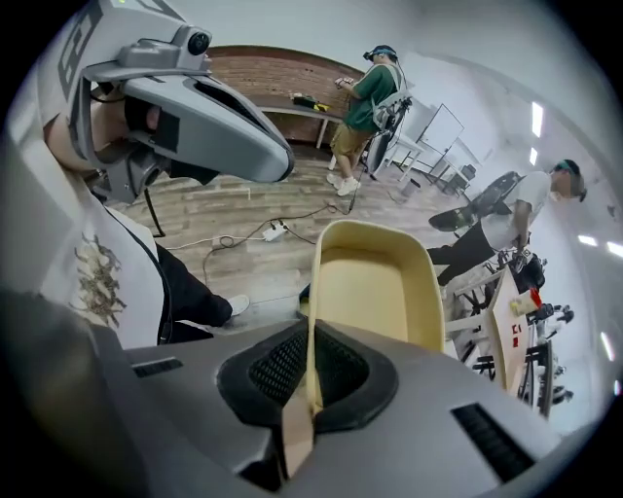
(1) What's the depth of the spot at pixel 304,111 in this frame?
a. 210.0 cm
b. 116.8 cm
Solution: b.
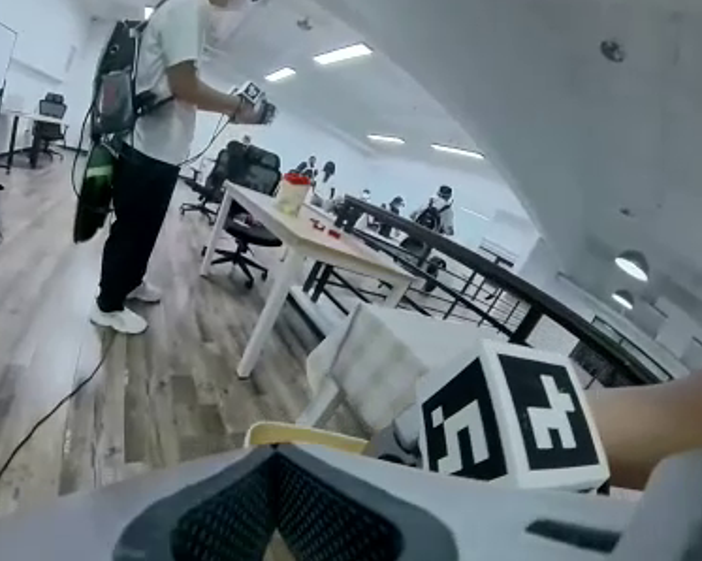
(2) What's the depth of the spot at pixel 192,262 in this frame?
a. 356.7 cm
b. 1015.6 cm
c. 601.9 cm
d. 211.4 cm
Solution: d.
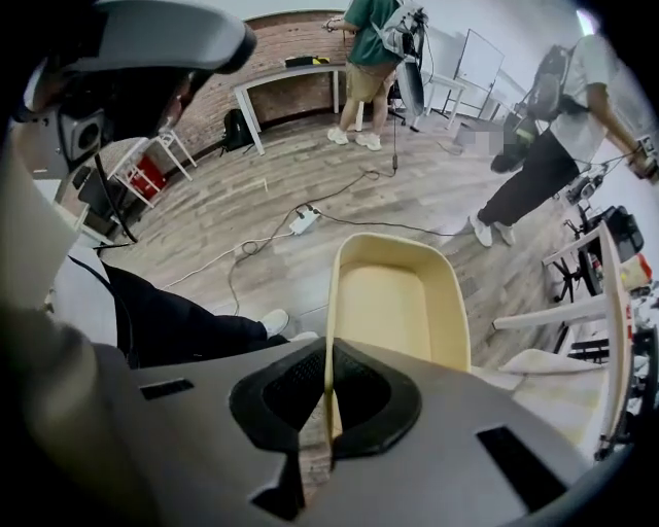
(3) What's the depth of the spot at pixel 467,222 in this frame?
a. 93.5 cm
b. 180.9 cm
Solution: a.
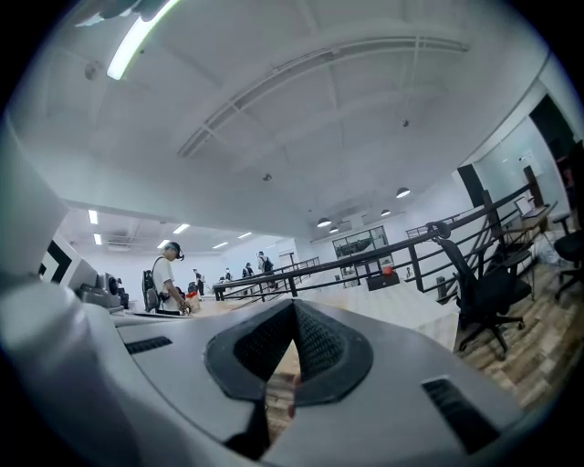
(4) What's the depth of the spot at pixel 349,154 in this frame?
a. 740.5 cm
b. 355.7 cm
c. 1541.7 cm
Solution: b.
